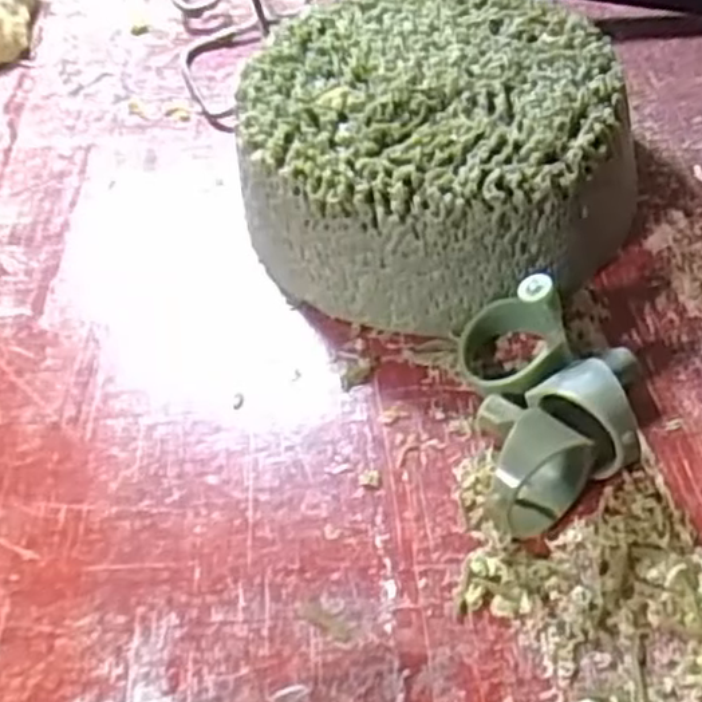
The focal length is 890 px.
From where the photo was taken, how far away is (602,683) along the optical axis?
0.174 meters

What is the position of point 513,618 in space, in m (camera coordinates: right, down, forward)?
(0.034, 0.054, 0.184)

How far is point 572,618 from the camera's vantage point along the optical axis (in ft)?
0.597

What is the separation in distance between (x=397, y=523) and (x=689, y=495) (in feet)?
0.213

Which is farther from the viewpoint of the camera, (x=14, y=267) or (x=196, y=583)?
(x=14, y=267)

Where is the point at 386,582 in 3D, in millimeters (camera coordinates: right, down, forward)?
(9, 48, 195)

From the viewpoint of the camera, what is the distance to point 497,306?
0.218 metres

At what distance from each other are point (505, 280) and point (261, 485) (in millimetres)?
75

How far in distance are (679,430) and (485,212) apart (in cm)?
6.9

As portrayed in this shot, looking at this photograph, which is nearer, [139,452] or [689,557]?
[689,557]

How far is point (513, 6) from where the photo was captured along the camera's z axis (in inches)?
9.38

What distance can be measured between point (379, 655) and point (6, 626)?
78 mm

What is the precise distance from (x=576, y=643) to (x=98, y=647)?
96 mm

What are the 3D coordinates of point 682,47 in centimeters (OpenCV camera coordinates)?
(11.5, -10.6, 28.7)

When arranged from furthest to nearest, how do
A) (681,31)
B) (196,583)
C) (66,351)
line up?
(681,31)
(66,351)
(196,583)

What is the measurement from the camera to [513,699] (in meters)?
0.176

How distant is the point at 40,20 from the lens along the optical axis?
0.345 meters

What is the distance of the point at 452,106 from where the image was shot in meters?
0.217

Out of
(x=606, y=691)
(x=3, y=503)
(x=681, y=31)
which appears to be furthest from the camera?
(x=681, y=31)

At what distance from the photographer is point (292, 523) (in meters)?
0.207

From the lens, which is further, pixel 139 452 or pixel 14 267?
pixel 14 267

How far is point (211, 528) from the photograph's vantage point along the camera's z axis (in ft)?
0.689

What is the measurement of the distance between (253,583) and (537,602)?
60 millimetres
